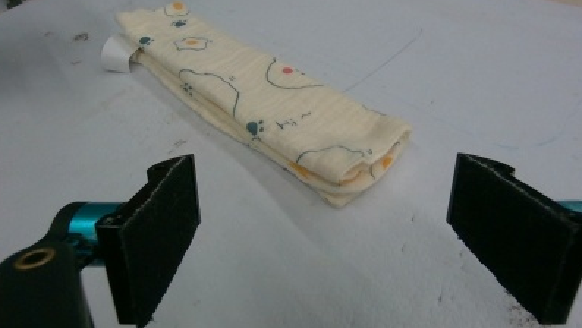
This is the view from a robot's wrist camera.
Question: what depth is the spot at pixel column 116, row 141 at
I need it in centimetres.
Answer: Approximately 23.7 centimetres

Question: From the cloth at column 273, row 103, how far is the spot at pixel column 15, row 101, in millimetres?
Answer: Approximately 249 millimetres

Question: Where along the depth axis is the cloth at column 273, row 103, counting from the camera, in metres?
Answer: Approximately 0.216 metres

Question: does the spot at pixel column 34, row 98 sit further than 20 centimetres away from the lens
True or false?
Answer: True

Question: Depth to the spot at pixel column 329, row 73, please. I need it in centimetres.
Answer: Approximately 26.2 centimetres

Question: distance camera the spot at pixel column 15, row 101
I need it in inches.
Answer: Approximately 11.2 inches

